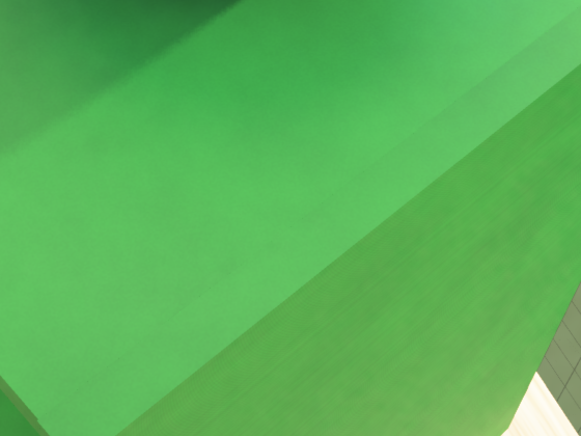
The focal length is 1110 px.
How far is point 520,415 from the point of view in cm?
72.8

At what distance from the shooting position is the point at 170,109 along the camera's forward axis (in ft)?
1.031

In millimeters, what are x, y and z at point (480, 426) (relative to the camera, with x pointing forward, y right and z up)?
(635, 109, -120)

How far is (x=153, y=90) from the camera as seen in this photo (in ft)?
1.043

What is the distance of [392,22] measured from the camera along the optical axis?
0.336m

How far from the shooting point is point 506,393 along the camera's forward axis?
0.628m

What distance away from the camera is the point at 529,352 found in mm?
593

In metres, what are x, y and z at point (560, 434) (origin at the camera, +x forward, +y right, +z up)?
(0.722, 0.177, -0.142)

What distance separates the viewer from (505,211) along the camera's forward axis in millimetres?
376

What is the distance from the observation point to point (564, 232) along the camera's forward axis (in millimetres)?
463

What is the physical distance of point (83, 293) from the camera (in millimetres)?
281

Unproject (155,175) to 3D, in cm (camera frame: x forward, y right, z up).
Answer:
(30.1, -3.7, 1.1)
